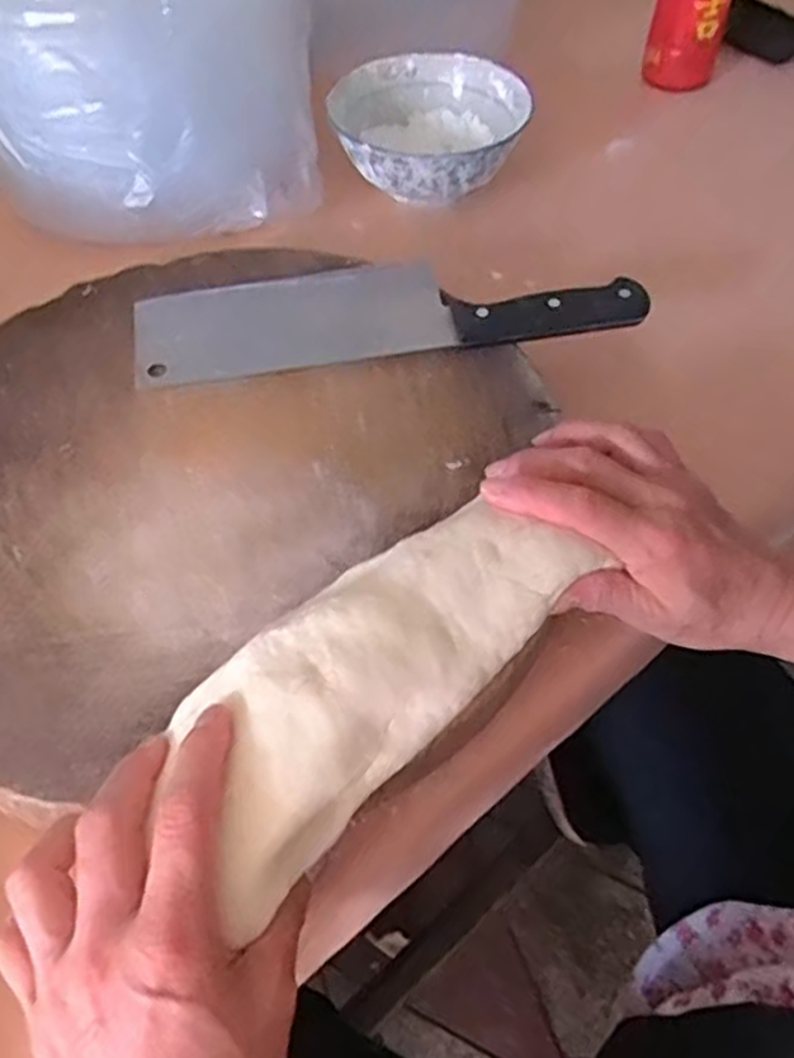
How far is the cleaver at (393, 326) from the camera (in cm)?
47.5
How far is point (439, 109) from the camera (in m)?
0.58
